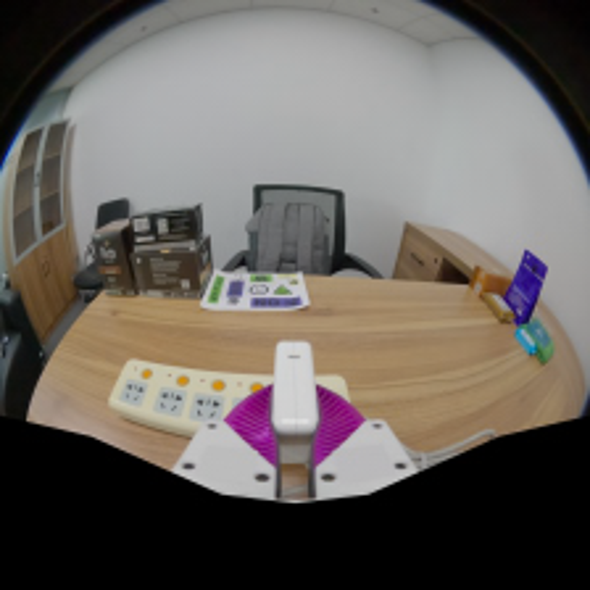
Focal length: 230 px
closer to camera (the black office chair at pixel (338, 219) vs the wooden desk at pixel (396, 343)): wooden desk
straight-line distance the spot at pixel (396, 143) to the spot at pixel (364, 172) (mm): 357
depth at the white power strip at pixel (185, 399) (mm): 197
